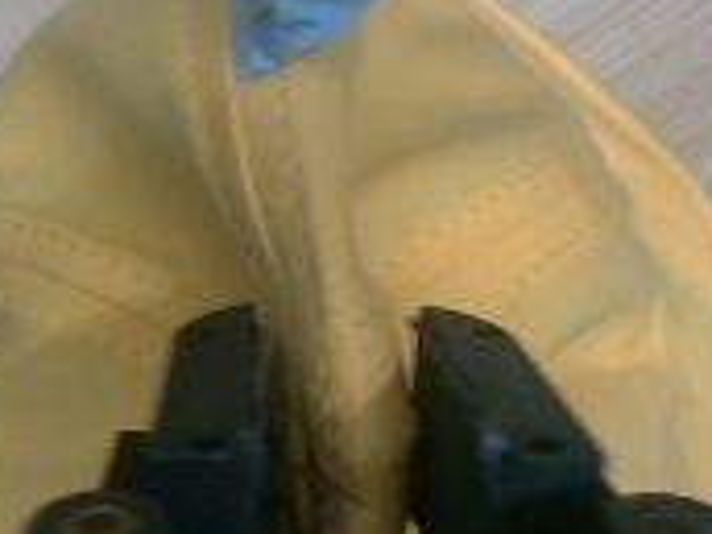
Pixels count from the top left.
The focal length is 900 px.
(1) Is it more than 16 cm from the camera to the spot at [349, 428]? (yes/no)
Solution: No.
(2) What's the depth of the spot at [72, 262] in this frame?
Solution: About 11.3 cm.
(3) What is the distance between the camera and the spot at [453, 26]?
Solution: About 14.8 cm.
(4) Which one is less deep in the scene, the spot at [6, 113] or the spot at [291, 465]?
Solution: The spot at [291, 465].
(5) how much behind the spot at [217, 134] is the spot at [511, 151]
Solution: About 3.3 cm.
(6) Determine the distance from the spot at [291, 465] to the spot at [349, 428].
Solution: About 0.7 cm.
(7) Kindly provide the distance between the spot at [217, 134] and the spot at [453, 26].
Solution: About 7.0 cm.
